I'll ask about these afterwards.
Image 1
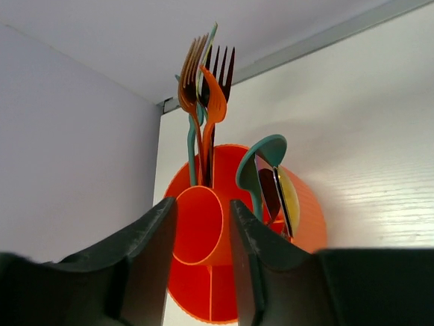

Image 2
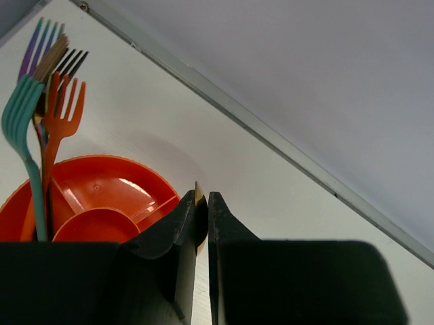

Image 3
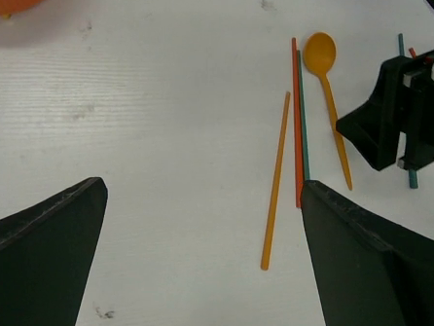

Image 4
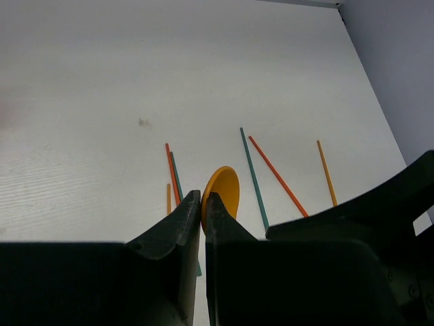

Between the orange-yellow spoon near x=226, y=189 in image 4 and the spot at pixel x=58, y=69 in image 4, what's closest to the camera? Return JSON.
{"result": "orange-yellow spoon near x=226, y=189 in image 4"}
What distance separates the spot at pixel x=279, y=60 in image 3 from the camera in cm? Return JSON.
{"result_cm": 41}
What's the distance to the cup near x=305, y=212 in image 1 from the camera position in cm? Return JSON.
{"result_cm": 23}
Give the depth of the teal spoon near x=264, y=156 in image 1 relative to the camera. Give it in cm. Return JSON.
{"result_cm": 19}
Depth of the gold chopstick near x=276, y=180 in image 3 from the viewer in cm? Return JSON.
{"result_cm": 40}
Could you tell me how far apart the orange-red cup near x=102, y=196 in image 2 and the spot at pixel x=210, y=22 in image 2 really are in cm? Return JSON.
{"result_cm": 21}
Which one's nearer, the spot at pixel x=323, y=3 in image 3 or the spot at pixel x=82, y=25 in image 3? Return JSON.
{"result": "spot at pixel x=82, y=25 in image 3"}
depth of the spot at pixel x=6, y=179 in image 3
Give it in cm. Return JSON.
{"result_cm": 34}
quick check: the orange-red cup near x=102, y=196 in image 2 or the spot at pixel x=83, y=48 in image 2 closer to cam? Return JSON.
{"result": "orange-red cup near x=102, y=196 in image 2"}
